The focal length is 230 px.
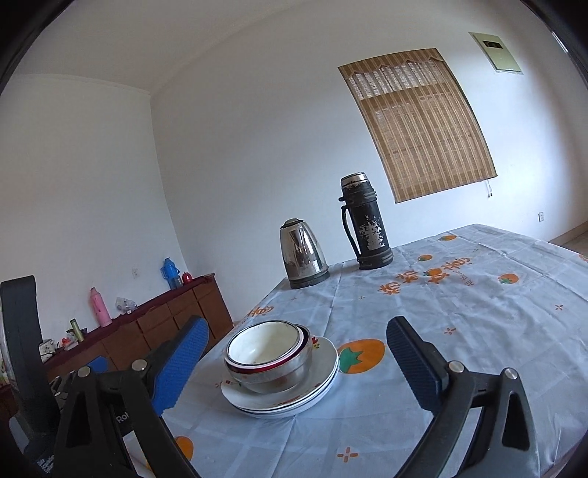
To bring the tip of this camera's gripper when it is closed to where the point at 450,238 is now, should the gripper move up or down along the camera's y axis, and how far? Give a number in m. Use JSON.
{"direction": "up", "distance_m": 0.092}

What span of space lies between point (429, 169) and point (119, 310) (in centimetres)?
330.5

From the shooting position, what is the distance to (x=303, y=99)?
1.882 meters

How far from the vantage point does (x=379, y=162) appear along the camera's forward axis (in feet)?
6.012

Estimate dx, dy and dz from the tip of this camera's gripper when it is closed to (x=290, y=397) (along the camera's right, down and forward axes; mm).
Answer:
(-8, 151, 121)

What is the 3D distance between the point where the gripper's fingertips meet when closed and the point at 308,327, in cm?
39.3

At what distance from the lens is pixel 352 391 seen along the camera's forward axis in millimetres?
255

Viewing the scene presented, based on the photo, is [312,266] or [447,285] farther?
[312,266]

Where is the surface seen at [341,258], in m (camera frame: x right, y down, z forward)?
(0.435, 0.054, 2.119)

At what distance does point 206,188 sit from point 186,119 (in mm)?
1062

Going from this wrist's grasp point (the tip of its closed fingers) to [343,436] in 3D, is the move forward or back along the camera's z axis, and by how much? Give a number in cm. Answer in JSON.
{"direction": "forward", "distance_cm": 5.6}

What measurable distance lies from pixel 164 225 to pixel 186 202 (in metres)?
0.432

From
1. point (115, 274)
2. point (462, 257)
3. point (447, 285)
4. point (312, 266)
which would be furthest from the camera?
point (115, 274)

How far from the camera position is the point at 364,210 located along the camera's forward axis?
0.725 metres

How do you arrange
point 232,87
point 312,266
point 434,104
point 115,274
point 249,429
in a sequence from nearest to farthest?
point 249,429, point 312,266, point 434,104, point 115,274, point 232,87

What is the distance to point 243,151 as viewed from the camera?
86.12 inches

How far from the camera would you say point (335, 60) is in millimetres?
1681

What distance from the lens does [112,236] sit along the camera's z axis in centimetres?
181.8

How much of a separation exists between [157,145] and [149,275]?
1.864 meters

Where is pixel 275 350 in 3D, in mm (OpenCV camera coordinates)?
(-30, 143, 308)

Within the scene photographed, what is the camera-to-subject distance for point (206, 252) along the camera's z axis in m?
2.618

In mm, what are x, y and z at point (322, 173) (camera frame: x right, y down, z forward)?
(242, -738, 2008)

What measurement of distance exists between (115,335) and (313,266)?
1.673 metres

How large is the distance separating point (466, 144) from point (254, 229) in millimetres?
2366

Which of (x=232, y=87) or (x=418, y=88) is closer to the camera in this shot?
(x=418, y=88)

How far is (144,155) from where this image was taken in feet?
7.723

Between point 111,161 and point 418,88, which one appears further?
point 111,161
